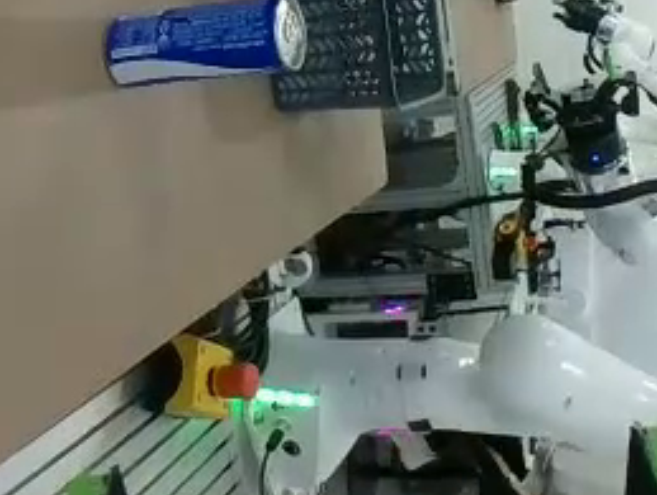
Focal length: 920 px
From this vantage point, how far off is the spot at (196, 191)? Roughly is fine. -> approx. 74 cm
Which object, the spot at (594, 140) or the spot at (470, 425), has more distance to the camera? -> the spot at (594, 140)
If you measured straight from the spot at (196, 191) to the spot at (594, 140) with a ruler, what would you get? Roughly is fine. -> approx. 67 cm
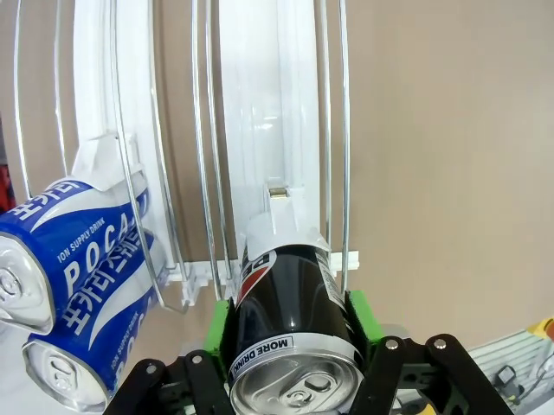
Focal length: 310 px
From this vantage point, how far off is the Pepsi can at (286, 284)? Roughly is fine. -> approx. 12 cm
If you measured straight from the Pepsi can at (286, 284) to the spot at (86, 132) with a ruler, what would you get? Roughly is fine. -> approx. 19 cm
